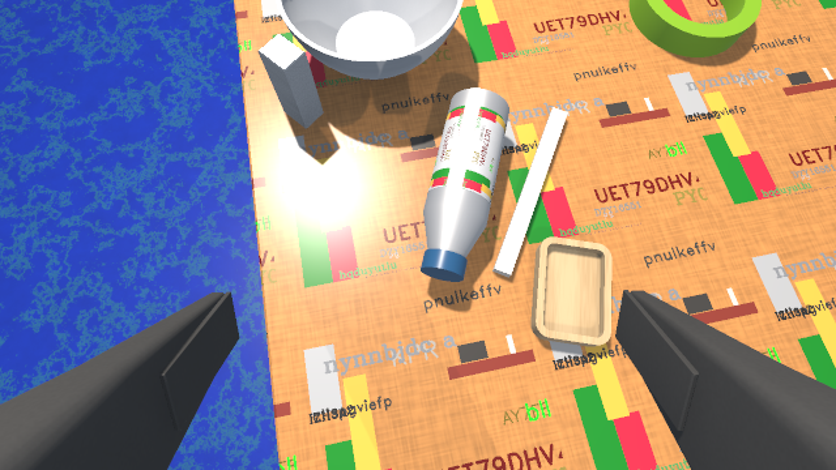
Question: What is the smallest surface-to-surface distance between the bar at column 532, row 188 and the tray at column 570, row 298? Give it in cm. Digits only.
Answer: 1.2

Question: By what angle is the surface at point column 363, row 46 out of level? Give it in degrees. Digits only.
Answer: 0

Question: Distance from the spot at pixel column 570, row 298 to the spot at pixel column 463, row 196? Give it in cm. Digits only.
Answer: 10.7

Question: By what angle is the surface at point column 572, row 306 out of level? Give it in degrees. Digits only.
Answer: 0

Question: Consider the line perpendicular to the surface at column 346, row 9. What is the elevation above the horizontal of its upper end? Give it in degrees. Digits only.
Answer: 42

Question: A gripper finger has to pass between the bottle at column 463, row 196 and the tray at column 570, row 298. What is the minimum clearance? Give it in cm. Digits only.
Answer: 4.3

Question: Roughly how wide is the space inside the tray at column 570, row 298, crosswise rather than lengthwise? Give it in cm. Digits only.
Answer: 4.1

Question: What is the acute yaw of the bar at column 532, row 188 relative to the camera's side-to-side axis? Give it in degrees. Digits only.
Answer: 68

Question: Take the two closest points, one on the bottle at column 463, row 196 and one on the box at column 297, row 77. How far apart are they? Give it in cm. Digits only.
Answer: 10.0

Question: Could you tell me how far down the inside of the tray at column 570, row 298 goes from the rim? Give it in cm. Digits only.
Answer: 0.8

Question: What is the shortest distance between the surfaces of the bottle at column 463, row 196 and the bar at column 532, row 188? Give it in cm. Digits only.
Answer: 1.9

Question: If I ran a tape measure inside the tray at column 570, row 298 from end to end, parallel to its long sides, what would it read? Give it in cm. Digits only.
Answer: 6.3

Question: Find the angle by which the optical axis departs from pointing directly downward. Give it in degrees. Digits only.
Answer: 19

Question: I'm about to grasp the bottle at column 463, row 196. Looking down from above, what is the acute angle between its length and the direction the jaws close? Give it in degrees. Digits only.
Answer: 76

